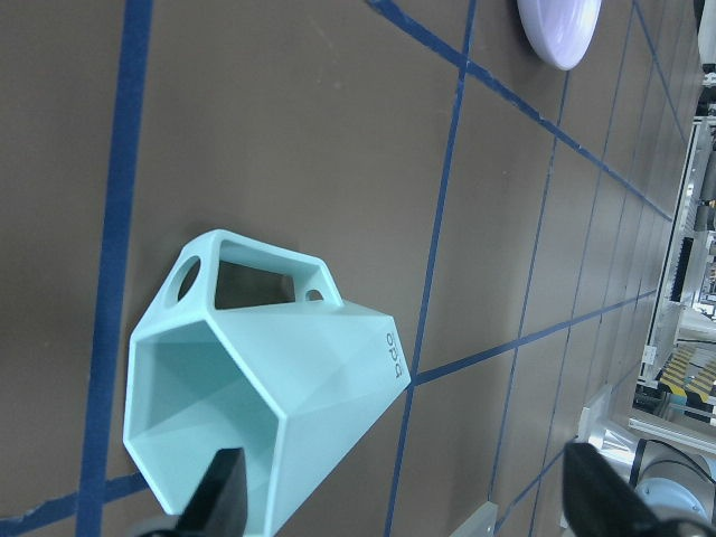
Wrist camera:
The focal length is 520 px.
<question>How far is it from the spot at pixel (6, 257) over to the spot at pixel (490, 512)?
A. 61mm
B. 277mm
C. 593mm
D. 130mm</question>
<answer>C</answer>
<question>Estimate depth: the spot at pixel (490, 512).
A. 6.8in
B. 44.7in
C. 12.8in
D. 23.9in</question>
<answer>D</answer>
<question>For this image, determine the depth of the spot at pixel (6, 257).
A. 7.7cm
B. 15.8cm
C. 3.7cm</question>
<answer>B</answer>
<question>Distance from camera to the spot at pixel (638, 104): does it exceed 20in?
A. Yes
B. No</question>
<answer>A</answer>
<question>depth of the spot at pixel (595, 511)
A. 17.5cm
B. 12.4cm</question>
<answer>B</answer>
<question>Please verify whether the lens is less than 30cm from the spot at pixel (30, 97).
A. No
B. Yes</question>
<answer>B</answer>
